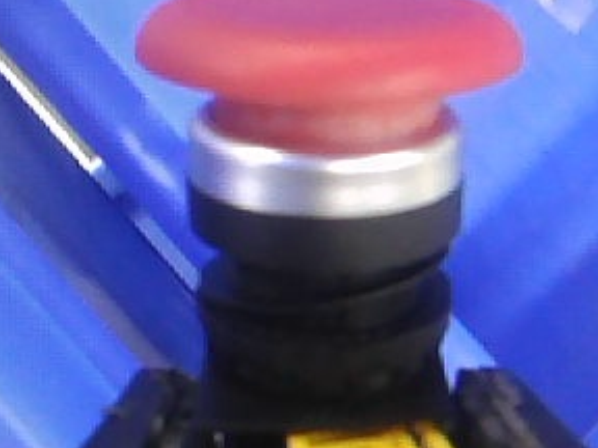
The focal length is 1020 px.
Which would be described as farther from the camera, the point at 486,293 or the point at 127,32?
the point at 486,293

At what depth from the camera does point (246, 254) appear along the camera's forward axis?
0.337ft

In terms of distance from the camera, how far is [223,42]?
9.3cm

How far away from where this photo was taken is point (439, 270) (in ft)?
0.37

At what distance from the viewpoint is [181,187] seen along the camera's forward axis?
19.1 cm

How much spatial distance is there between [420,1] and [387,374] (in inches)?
1.53

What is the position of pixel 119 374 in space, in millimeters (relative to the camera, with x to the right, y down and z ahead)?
(-31, 26, 180)

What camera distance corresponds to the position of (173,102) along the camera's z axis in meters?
0.18

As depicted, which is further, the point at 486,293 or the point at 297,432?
the point at 486,293

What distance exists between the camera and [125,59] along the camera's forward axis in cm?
18.3

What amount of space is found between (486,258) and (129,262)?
122mm

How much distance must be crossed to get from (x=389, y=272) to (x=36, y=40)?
4.38 inches

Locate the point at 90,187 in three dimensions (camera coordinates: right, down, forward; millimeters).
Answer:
(-67, -12, 326)

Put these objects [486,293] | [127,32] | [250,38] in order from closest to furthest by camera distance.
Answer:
[250,38], [127,32], [486,293]

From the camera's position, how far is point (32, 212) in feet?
1.06

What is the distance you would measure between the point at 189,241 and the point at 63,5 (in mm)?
50

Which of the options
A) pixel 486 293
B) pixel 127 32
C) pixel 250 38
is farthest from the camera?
pixel 486 293

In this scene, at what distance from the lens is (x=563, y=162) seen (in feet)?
1.20

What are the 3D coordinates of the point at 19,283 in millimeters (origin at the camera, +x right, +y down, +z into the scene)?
(-47, 10, 175)

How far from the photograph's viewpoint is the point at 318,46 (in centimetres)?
9.4

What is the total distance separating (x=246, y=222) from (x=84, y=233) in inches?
9.07

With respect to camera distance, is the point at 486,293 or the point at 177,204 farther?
the point at 486,293
